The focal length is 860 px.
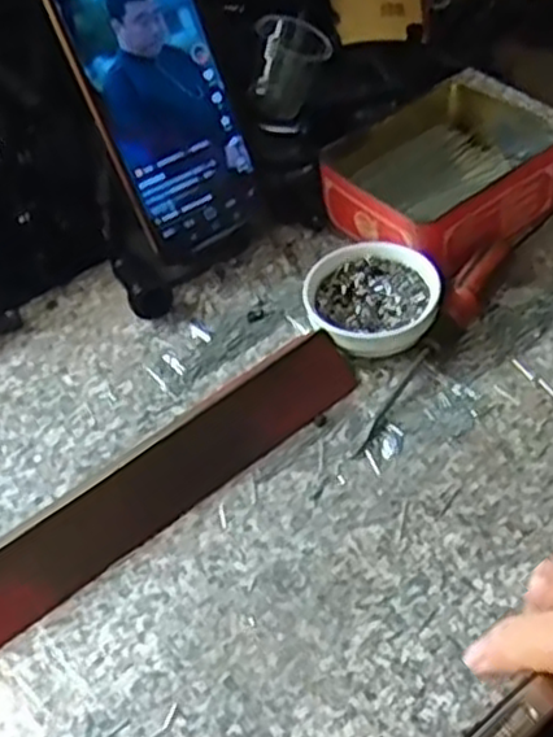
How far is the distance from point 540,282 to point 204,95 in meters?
0.220

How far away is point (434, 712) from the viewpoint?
13.25 inches

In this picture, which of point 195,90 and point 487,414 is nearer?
point 487,414

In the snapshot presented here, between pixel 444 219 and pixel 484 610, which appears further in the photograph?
pixel 444 219

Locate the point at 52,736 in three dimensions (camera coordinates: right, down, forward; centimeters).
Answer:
(-9.0, 14.8, 35.4)

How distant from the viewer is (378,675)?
35.0 cm

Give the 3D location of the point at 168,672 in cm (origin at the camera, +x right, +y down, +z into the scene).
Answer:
(-4.5, 12.7, 36.4)

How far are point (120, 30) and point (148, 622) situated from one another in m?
0.302

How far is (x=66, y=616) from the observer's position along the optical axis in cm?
38.9

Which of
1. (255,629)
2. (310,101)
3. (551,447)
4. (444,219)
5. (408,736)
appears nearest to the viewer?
(408,736)

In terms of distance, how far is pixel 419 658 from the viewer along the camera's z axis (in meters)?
0.352

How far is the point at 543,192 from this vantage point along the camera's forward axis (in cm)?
51.2

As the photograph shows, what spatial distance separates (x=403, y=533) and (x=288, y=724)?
0.320 ft

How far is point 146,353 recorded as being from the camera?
49.4 cm

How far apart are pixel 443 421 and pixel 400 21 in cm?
37.2

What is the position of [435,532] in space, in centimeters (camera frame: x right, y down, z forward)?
(7.3, 7.5, 39.0)

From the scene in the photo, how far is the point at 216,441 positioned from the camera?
427 mm

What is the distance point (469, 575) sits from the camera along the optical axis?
0.373 m

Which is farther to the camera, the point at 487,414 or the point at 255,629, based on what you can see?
the point at 487,414

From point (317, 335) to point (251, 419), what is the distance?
2.28 inches

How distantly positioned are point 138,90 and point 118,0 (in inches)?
1.79

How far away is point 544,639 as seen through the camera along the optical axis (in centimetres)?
24.6

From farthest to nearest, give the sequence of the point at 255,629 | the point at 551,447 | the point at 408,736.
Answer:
the point at 551,447
the point at 255,629
the point at 408,736
